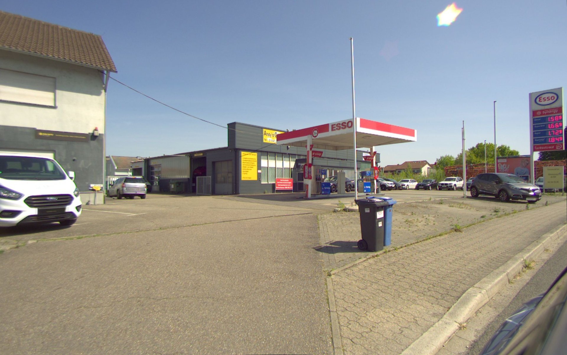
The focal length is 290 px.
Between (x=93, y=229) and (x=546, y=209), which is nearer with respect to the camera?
(x=93, y=229)

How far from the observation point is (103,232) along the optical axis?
24.5ft

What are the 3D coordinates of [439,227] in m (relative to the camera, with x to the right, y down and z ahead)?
(4.20, 1.34, 7.71)

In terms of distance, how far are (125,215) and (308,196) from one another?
39.2 feet

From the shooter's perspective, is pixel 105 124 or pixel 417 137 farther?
pixel 417 137

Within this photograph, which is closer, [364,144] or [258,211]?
[258,211]

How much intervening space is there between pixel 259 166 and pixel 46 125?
54.3ft

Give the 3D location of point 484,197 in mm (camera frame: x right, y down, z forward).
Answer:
(12345, 1365, 17645)

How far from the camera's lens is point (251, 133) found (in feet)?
86.9

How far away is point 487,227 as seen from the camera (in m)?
7.78

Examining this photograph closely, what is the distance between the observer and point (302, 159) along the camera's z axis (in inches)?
1222

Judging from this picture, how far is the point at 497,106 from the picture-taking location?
22.5m

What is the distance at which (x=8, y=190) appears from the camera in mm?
6878

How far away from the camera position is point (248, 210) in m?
12.1

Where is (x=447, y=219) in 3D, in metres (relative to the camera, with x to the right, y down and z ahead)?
(5.16, 1.33, 9.00)

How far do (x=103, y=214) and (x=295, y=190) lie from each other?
2191 cm

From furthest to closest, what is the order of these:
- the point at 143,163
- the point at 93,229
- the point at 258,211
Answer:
the point at 143,163
the point at 258,211
the point at 93,229

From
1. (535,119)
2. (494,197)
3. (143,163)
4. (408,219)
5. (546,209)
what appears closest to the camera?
(408,219)

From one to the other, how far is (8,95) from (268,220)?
12734mm

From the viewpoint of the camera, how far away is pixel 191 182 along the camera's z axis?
128 feet

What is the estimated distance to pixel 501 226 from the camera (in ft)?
25.9

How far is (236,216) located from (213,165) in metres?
19.1

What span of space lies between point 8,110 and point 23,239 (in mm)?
9404
